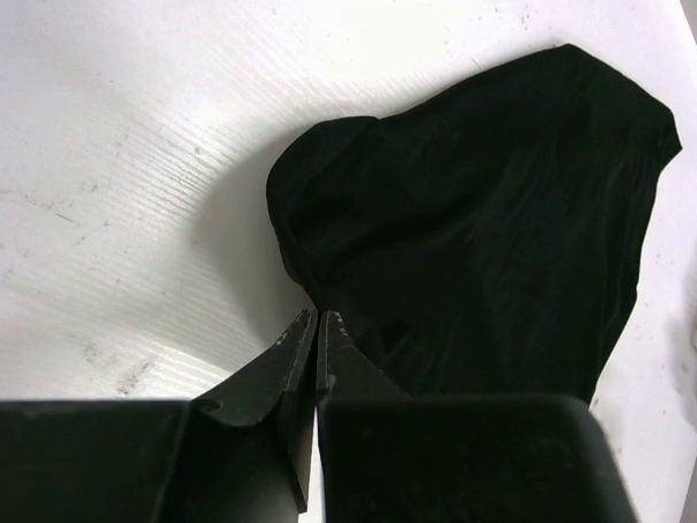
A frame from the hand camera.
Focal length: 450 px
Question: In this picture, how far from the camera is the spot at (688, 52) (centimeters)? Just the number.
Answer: 51.9

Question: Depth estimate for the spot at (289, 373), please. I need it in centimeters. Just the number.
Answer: 9.0

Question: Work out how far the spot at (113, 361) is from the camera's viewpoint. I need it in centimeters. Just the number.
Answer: 18.7

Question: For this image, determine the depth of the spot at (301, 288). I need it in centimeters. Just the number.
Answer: 23.9

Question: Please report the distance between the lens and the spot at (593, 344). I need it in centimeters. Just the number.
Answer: 41.1

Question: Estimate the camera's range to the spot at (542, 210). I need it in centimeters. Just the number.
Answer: 35.2

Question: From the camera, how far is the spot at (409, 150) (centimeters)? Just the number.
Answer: 26.7

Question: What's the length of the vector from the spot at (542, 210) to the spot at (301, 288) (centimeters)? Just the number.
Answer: 21.4

